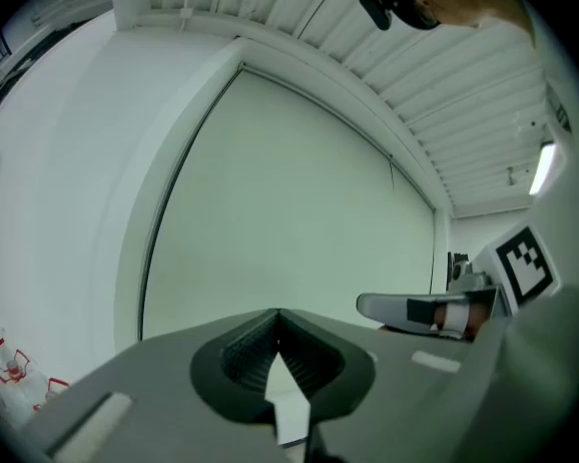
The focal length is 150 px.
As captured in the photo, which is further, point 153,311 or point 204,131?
point 204,131

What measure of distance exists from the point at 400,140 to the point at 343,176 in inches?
39.99

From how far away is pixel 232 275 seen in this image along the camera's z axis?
0.572 metres

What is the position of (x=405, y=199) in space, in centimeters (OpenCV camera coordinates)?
(126.2, -35.1, 143.6)

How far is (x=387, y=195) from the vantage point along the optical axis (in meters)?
1.245

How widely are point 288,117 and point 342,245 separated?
86.2 cm

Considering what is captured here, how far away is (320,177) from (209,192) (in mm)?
617

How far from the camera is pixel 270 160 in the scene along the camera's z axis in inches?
28.92

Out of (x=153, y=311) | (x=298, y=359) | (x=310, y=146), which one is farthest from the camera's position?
(x=310, y=146)

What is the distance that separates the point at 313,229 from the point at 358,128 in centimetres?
109.4

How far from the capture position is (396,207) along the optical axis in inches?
50.89

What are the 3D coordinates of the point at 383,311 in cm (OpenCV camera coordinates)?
(8.6, 7.1, 11.6)

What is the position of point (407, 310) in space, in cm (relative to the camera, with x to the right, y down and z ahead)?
(9.9, 6.4, 10.1)

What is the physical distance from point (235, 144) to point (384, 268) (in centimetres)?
128.7

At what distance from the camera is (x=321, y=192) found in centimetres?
85.8

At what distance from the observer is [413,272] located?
1.347 meters

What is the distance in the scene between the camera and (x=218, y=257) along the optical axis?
557mm

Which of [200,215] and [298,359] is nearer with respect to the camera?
[298,359]

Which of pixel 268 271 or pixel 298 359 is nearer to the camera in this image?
pixel 298 359

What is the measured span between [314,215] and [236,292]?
537mm

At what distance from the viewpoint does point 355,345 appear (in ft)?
0.179

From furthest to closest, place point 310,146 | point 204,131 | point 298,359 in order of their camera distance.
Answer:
point 310,146 → point 204,131 → point 298,359

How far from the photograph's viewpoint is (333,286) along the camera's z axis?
0.801 metres
